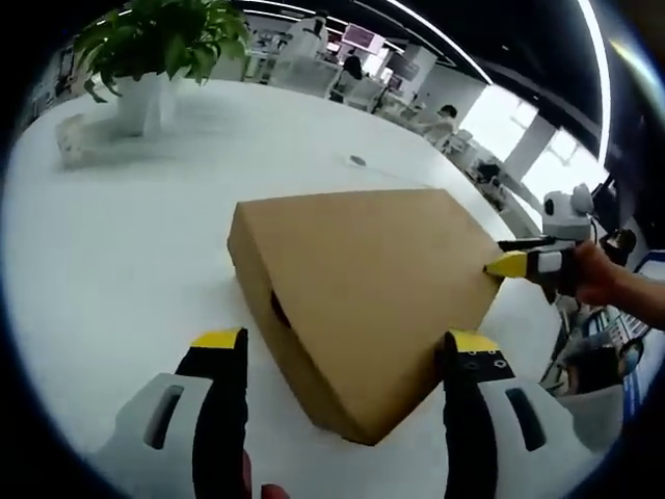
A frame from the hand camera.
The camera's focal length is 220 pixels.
[INFO] the spot at (x=248, y=247) distance from lens (m): 0.13
[INFO] more distant of the spot at (x=393, y=116) / the spot at (x=299, y=68): spot at (x=393, y=116)
[INFO] the spot at (x=389, y=80) depth beyond the spot at (x=387, y=167) (m): 2.54
[INFO] the spot at (x=318, y=85) depth (m): 1.61
[INFO] lens-to-spot at (x=263, y=226) distance (m): 0.13
[INFO] estimated 3D distance, the spot at (x=393, y=116) to the spot at (x=299, y=68) (m): 2.11
